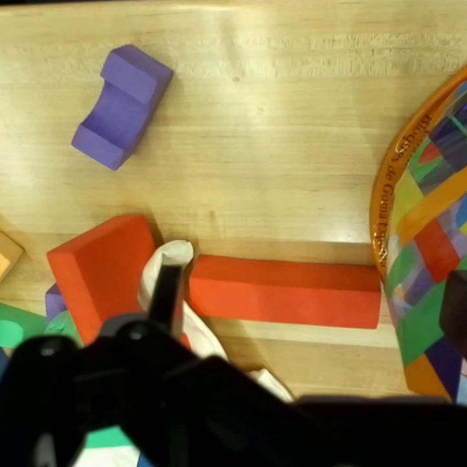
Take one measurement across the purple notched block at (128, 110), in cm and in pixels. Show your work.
Physical size ≈ 4.0 cm
Opposite edges: (100, 96), (150, 121)
Size in pixels = √((150 - 100)² + (121 - 96)²) = 56 px
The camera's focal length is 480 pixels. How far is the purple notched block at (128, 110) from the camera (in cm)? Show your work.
Distance = focal length · physical size / size in pixels = 480 · 4.0 / 56 = 34.3 cm
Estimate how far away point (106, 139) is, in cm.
33.3
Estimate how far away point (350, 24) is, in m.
0.312
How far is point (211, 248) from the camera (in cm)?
40.5
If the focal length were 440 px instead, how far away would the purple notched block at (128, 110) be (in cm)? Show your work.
Distance = focal length · physical size / size in pixels = 440 · 4.0 / 56 = 31.4 cm
